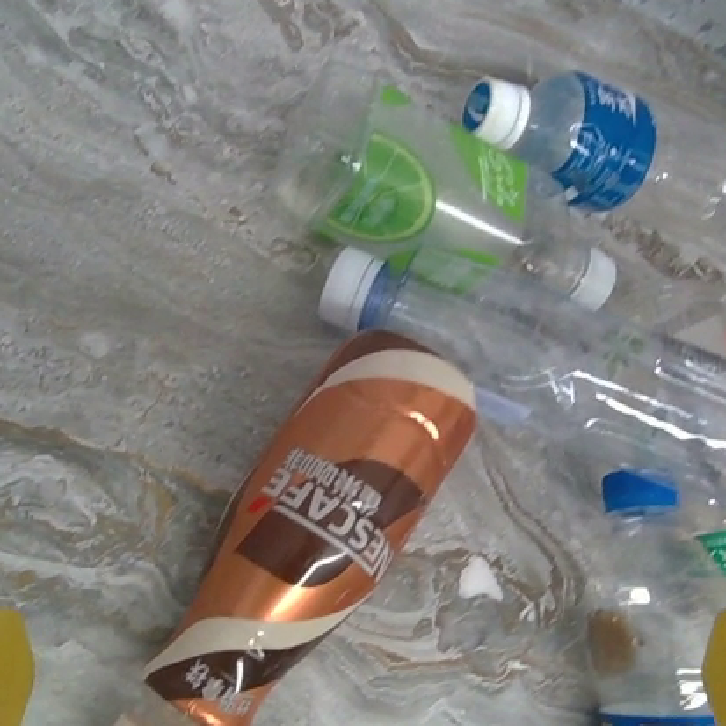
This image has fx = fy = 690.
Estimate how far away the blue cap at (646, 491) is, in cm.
27.6
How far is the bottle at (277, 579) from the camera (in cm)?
21.2
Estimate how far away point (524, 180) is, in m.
0.293
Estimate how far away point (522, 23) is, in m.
0.429
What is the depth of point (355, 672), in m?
0.253
